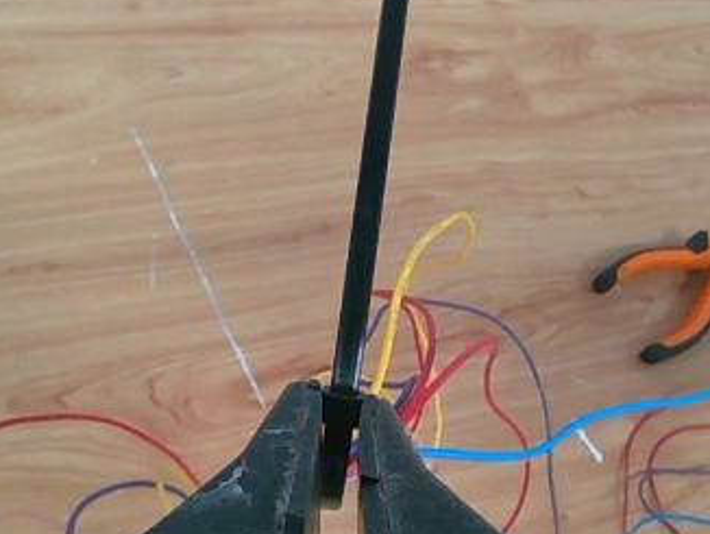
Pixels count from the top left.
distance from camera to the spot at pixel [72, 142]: 17 in
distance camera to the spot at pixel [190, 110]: 19 in
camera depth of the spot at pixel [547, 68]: 23 in
